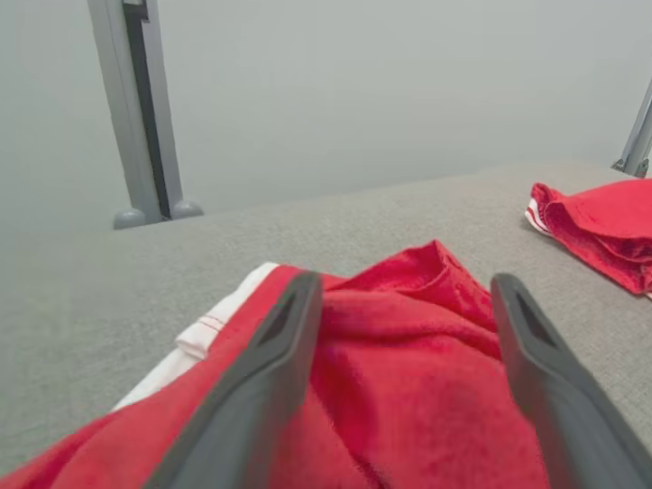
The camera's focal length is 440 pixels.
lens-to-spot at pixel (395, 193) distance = 421 mm
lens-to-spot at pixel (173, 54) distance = 578 mm
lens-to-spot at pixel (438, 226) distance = 354 mm
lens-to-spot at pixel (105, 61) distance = 559 mm
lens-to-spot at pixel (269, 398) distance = 74 mm
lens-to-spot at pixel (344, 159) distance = 733 mm
